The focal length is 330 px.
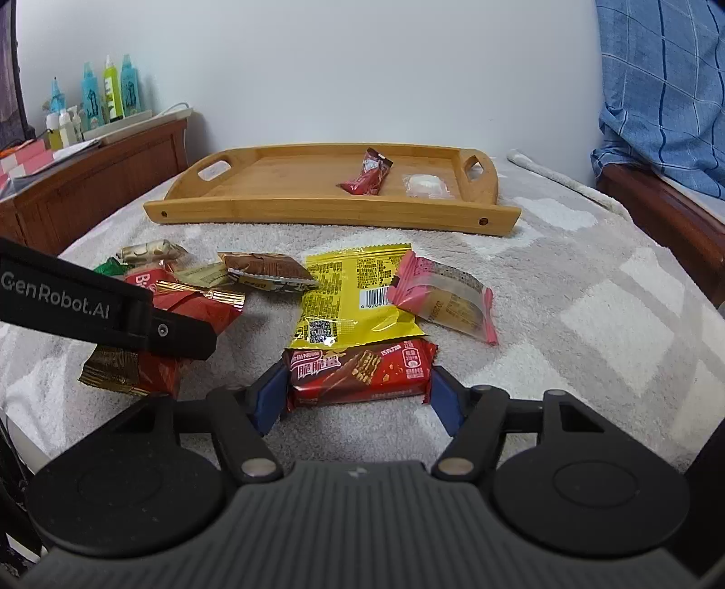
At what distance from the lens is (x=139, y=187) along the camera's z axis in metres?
0.55

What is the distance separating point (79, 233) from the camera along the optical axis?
424 millimetres

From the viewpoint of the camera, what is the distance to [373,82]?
24.16 inches

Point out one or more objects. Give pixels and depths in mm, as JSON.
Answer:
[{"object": "smooth bamboo tray", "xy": [317, 211], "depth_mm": 287}]

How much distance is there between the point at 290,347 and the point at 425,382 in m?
0.07

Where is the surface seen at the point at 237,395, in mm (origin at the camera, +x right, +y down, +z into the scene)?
(-36, 32, 91)

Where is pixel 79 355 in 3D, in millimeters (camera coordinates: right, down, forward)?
(-209, 51, 185)

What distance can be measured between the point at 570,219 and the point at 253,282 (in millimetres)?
327

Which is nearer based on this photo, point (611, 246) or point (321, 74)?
point (611, 246)

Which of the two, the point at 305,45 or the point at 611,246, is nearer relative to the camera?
the point at 611,246

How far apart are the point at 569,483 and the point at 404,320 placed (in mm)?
138

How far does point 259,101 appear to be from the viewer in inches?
26.44

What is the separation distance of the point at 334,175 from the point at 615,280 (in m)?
0.33

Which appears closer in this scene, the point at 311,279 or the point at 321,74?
the point at 311,279

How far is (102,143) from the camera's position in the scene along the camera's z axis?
45.7cm

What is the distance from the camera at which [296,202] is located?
0.28 metres

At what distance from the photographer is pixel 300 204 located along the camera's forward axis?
0.936 feet

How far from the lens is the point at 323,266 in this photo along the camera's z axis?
0.732 ft
